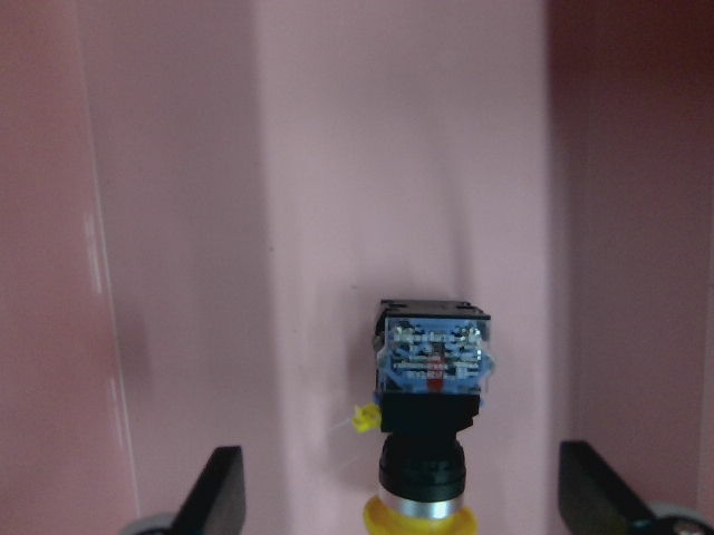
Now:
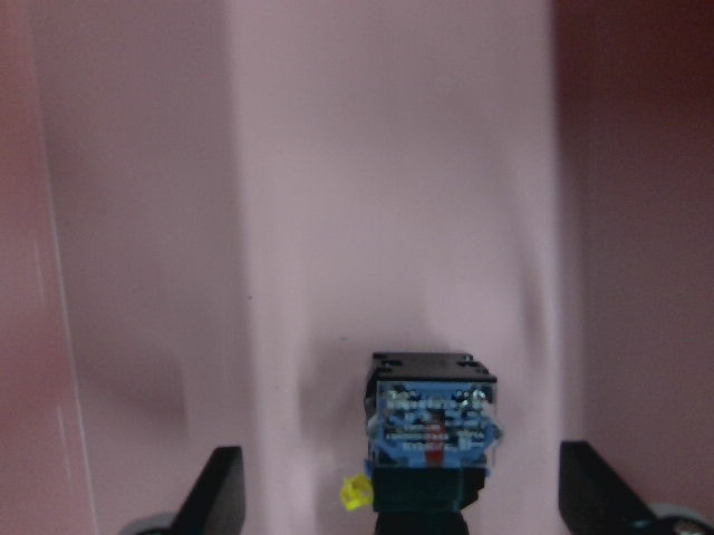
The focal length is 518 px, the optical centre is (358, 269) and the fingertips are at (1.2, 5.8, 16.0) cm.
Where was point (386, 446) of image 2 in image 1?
[393, 374]
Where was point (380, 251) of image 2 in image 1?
[389, 209]
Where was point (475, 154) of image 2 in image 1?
[475, 120]
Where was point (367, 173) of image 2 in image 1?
[378, 138]
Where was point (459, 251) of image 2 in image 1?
[458, 209]
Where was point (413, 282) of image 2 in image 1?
[417, 237]
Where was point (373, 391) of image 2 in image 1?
[381, 329]
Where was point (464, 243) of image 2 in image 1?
[463, 202]
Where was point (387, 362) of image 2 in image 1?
[394, 305]
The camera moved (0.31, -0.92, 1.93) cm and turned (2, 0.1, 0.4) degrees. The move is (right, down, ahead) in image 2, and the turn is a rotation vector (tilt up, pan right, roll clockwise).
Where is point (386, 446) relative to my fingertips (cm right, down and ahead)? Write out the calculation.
In image 1: (393, 374)
Lens distortion: small
Without the rotation = (393, 374) rotated by (-2, -0.1, -0.4) degrees = (393, 393)
Shift in y = 393 − 446 = -53 px
Pixels from centre = 393 − 269 = 124 px
Depth = (focal length × move down − pixels from centre × move ahead) ÷ shift = (518 × (-0.92) − 124 × 1.93) ÷ (-53) = (-476.56 − 239.32) ÷ (-53) = -715.88 ÷ (-53) = 13.5 cm
Right of the camera = (x − centre x) × depth ÷ focal length = (386 − 358) × 13.5 ÷ 518 = 0.7 cm
Down from the camera = (y − centre y) × depth ÷ focal length = (446 − 269) × 13.5 ÷ 518 = 4.6 cm
Offset = (right, down, depth) − fingertips = (0.7, 4.6, 13.5) − (1.2, 5.8, 16.0) = (-0.5, -1.2, -2.5) cm
Between the fingers? maybe
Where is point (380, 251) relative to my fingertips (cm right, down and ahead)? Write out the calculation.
In image 1: (389, 209)
Lens distortion: small
Without the rotation = (389, 209) rotated by (-2, -0.1, -0.4) degrees = (388, 227)
Shift in y = 227 − 251 = -24 px
Pixels from centre = 227 − 269 = -42 px
Depth = (focal length × move down − pixels from centre × move ahead) ÷ shift = (518 × (-0.92) − (-42) × 1.93) ÷ (-24) = (-476.56 − (-81.06)) ÷ (-24) = -395.5 ÷ (-24) = 16.5 cm
Right of the camera = (x − centre x) × depth ÷ focal length = (380 − 358) × 16.5 ÷ 518 = 0.7 cm
Down from the camera = (y − centre y) × depth ÷ focal length = (251 − 269) × 16.5 ÷ 518 = -0.6 cm
Offset = (right, down, depth) − fingertips = (0.7, -0.6, 16.5) − (1.2, 5.8, 16.0) = (-0.5, -6.4, 0.5) cm
Between the fingers? no
